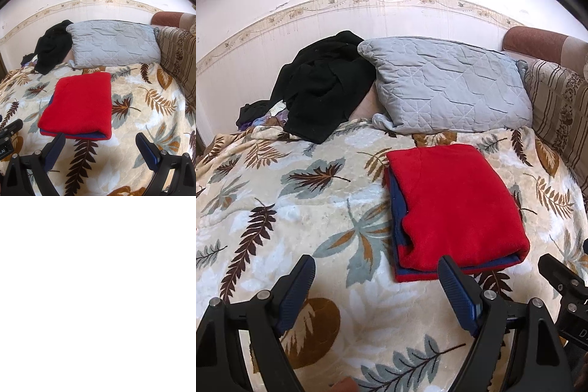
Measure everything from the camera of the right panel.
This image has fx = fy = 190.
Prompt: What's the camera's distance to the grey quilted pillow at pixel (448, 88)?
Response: 44.5 centimeters.

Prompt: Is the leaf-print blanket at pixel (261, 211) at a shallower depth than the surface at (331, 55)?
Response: Yes.

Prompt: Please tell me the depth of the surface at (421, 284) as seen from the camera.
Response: 21.1 centimeters.

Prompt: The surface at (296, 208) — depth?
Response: 29.4 centimeters.

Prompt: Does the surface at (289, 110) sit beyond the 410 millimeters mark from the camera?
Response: Yes.

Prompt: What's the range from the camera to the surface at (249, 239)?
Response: 23.9 centimeters.

